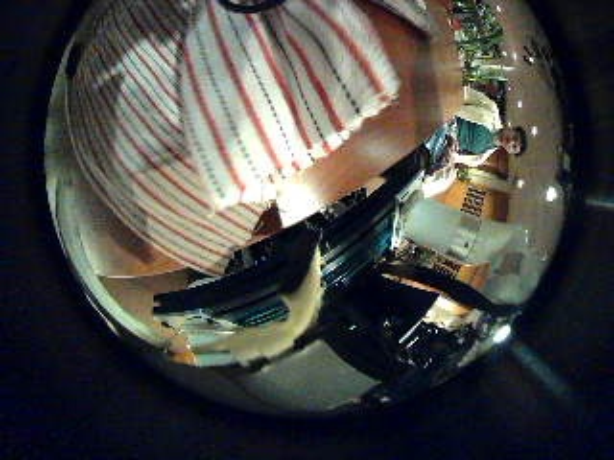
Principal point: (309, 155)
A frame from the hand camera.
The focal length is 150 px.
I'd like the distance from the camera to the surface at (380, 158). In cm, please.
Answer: approximately 9.6 centimeters
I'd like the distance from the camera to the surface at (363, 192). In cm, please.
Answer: approximately 25.1 centimeters
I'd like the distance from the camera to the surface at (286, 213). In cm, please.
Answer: approximately 6.7 centimeters
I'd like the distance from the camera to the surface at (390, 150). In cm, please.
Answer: approximately 10.1 centimeters
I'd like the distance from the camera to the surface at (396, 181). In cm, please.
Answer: approximately 26.5 centimeters
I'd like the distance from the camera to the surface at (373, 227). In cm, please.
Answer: approximately 21.5 centimeters
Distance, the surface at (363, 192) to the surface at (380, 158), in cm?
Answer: approximately 17.5 centimeters
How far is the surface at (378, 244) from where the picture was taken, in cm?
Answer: approximately 24.1 centimeters
